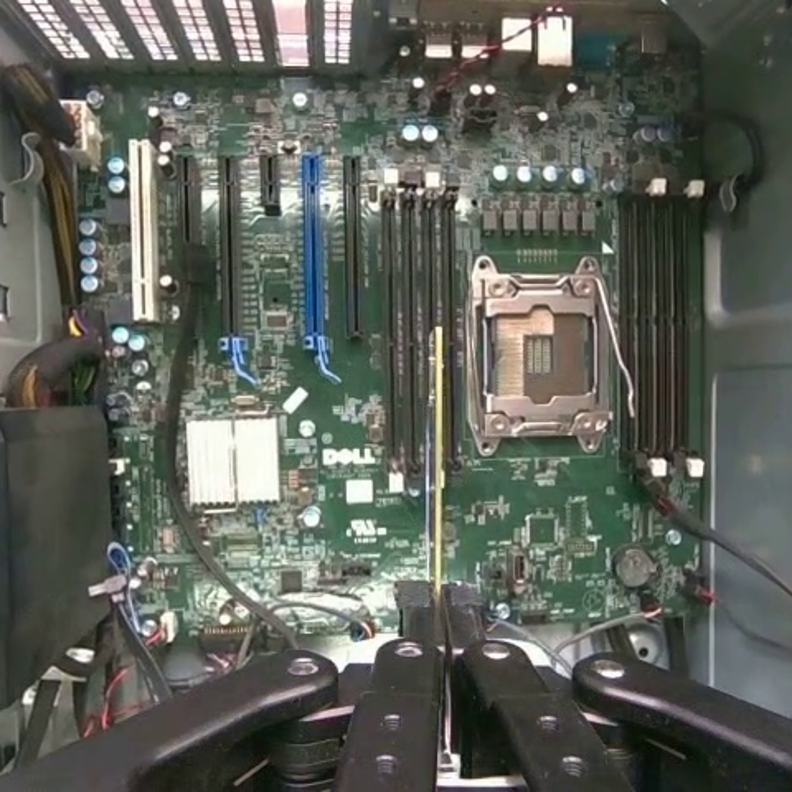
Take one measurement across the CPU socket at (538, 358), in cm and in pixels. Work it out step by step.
True size ≈ 8.4 cm
Edge pixels: (536, 275), (540, 436)
Size in pixels = √((540 − 536)² + (436 − 275)²) = 161 px
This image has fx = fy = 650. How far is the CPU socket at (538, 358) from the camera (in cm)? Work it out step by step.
Distance = focal length × true size / size in pixels = 650 × 8.4 / 161 = 33.9 cm
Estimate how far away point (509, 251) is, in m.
0.338
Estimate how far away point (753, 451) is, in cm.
31.3
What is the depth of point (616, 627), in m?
0.359
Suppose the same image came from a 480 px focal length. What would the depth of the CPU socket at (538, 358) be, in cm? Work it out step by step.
Distance = focal length × true size / size in pixels = 480 × 8.4 / 161 = 25.0 cm
